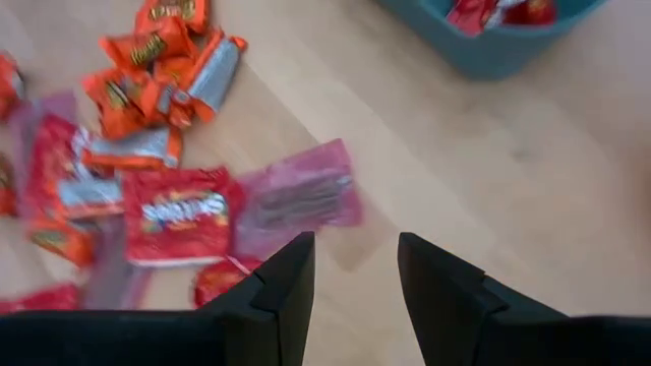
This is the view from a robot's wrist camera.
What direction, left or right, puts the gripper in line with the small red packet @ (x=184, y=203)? Left.
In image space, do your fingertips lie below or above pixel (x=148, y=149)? Below.
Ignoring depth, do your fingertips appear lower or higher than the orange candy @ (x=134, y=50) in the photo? Lower.
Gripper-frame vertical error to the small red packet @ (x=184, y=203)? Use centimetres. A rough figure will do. 4 cm down.
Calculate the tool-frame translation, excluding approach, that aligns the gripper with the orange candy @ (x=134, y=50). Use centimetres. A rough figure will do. 17 cm to the left, 7 cm up.
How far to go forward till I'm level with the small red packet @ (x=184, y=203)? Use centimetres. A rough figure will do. 13 cm.
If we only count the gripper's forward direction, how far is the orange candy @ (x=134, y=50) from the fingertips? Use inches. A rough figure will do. 8 in.
